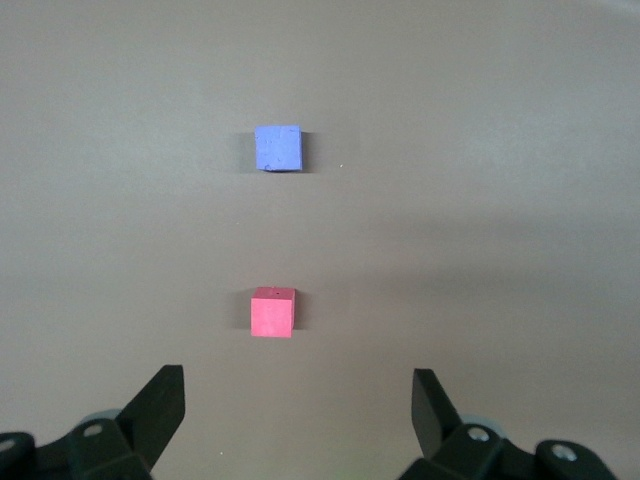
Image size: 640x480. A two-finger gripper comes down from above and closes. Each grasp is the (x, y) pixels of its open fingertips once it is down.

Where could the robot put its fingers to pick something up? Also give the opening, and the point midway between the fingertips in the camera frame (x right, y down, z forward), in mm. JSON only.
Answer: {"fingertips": [[248, 310], [298, 311]], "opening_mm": 78, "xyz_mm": [-77, 103, 600]}

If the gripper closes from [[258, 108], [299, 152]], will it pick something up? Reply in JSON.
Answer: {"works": false, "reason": "finger_hits_object"}

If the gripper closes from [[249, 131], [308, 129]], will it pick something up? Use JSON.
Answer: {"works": true}

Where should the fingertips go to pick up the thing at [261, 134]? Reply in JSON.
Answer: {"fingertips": [[252, 149], [308, 149]]}

